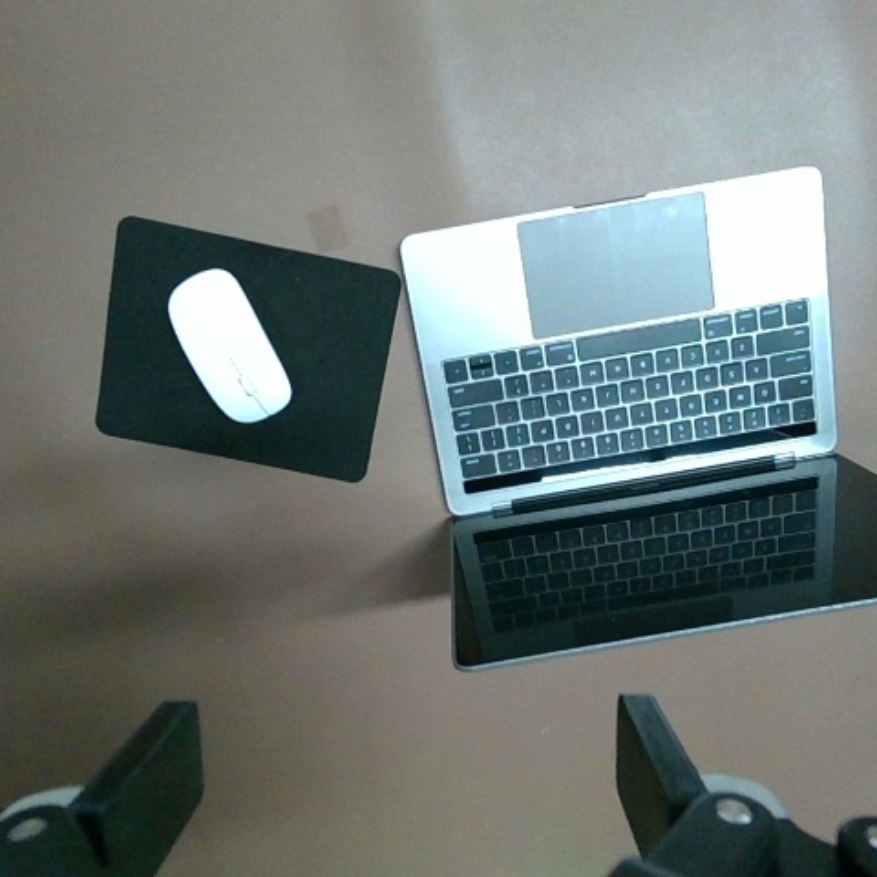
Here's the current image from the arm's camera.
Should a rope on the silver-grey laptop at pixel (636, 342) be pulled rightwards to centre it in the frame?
no
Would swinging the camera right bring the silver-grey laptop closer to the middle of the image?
yes
